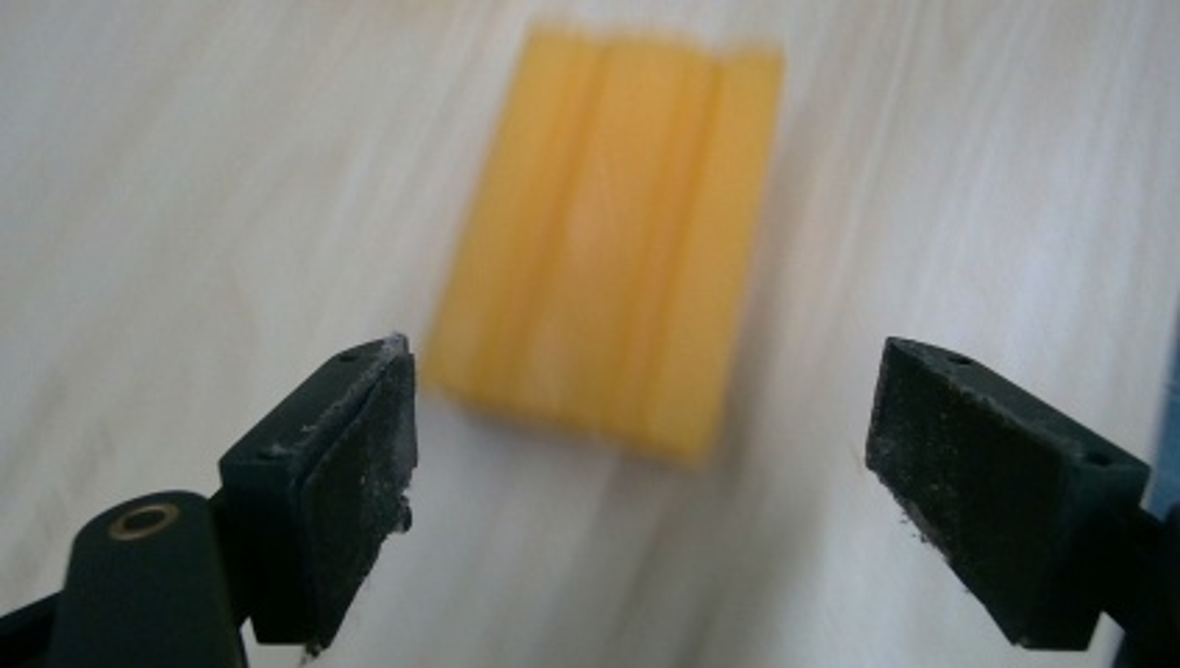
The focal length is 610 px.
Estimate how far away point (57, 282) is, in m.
0.204
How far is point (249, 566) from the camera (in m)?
0.066
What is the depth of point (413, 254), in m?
0.189
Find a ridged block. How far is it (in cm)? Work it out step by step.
Position in the image: (608, 237)
Edges: (473, 198), (748, 259)
Span in pixels = √((748 - 473)² + (259 - 198)²) = 282 px
Physical span ≈ 7.0 cm
Depth = focal length · physical span / span in pixels = 610 · 7.0 / 282 = 15.1 cm
